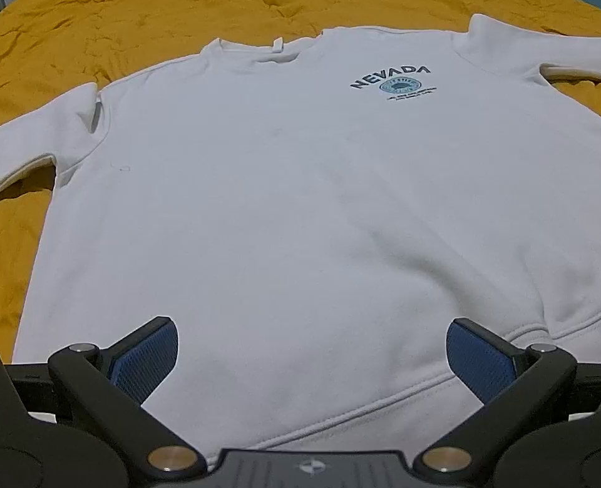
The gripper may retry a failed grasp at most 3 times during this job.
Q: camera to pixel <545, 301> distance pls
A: 22.2 centimeters
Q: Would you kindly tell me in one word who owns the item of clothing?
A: Unknown
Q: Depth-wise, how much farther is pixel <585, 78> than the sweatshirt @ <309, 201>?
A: 16.4 centimeters
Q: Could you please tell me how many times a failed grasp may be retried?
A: At most 3 times
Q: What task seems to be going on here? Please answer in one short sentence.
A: The gripper seems to be about to fold or handle a garment.
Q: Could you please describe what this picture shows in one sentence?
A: A white long-sleeved top with a small NEVADA print on the chest lies spread out on a mustard-yellow fabric, with a dark two-fingered gripper in the foreground.
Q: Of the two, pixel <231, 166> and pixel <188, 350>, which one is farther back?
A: pixel <231, 166>
